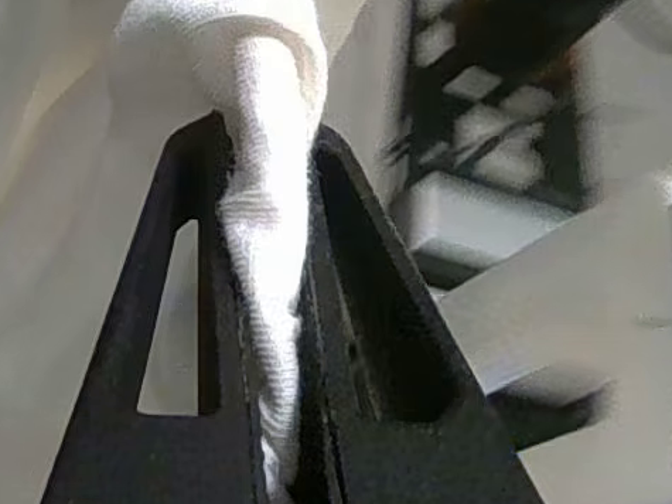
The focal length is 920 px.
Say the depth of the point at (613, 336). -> Close to 41.4 centimeters.
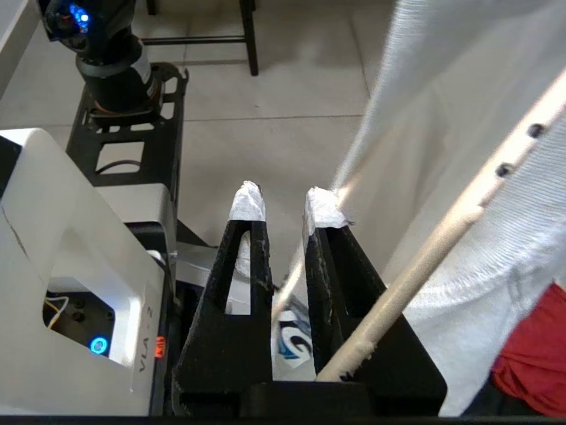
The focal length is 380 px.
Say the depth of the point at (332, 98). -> Close to 114.5 centimeters.
